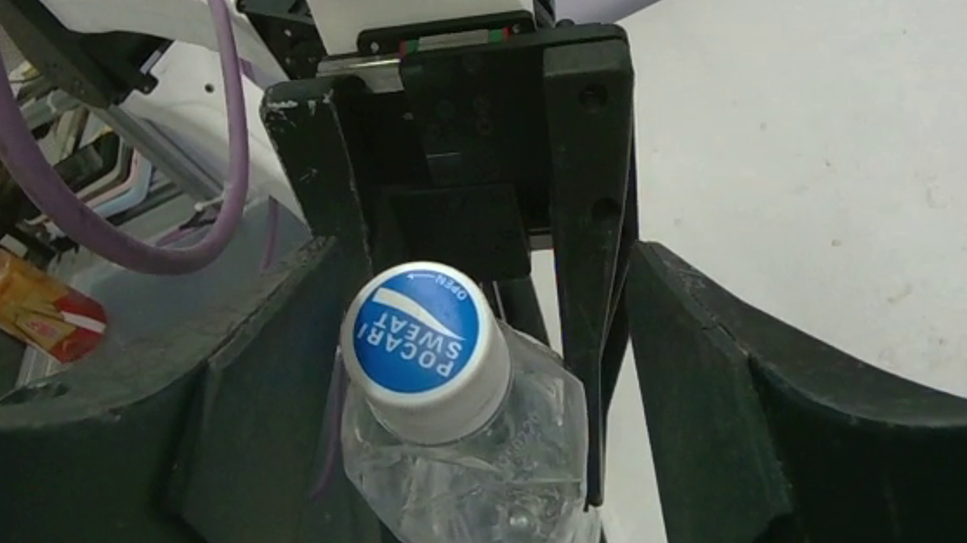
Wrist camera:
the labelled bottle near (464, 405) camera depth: 14.3 centimetres
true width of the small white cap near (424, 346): 2.8 centimetres
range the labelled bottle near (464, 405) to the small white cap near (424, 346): 1.4 centimetres
